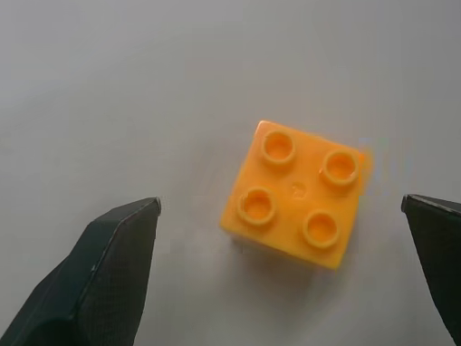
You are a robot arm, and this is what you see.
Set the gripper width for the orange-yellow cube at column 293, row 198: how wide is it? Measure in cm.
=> 3.3 cm
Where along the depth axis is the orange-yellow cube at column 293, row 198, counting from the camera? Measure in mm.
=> 98 mm
